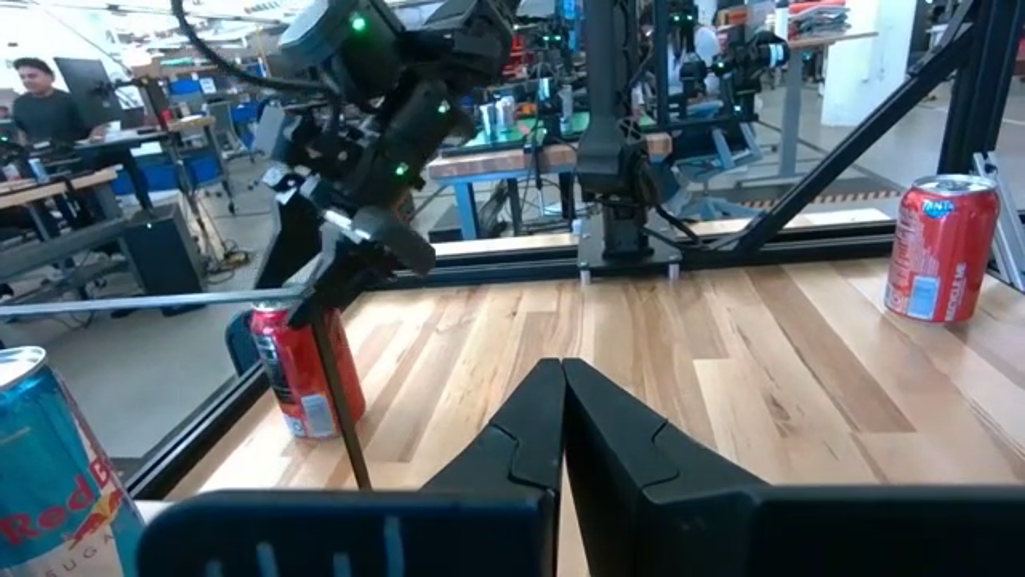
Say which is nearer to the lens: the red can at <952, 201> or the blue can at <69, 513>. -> The blue can is nearer the lens.
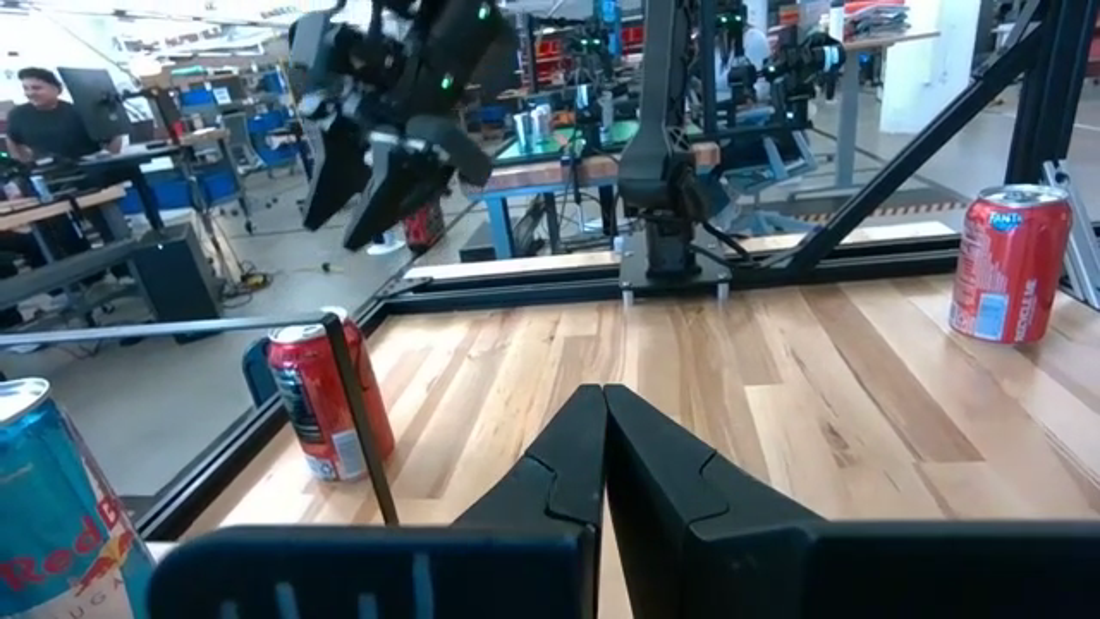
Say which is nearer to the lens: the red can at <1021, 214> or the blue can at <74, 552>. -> The blue can is nearer the lens.
